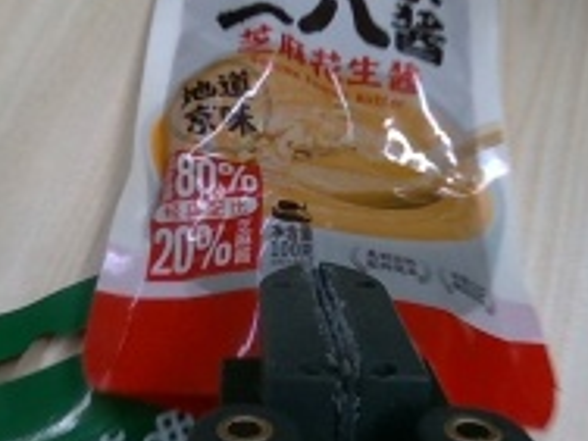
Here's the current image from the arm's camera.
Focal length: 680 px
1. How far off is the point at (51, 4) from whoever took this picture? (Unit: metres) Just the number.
0.181
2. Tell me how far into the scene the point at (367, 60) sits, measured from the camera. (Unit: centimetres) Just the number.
16.7
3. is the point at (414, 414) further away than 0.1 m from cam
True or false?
False
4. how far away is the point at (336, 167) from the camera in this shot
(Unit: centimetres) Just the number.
14.8
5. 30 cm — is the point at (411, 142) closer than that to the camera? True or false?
True
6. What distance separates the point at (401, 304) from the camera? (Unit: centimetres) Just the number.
13.1
